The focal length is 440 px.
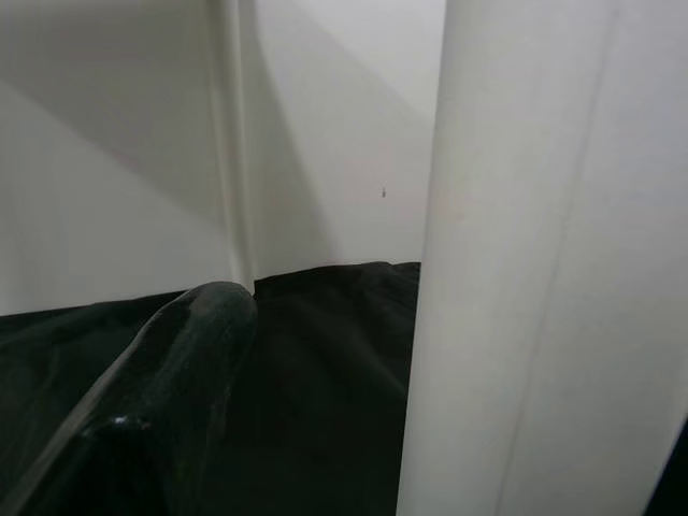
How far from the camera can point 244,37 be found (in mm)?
516

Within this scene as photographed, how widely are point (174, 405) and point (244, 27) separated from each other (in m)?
0.542

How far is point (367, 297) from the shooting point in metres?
0.614

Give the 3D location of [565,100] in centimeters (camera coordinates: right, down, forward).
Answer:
(4.5, -3.1, 8.8)

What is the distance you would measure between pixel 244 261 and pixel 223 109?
194mm

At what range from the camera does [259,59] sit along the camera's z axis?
52.8cm

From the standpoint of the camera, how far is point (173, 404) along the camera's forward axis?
62 millimetres

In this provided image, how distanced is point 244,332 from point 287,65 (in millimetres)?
516

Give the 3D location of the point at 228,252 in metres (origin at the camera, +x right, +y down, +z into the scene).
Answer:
(-0.153, 0.000, 0.575)

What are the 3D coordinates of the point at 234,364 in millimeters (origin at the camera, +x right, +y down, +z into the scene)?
(-20, 21, 81)

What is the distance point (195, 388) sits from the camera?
0.219 ft

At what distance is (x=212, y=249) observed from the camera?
0.569m

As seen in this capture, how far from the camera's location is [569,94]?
0.287 feet

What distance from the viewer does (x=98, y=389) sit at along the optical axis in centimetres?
6.2

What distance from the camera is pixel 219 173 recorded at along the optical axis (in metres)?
0.555
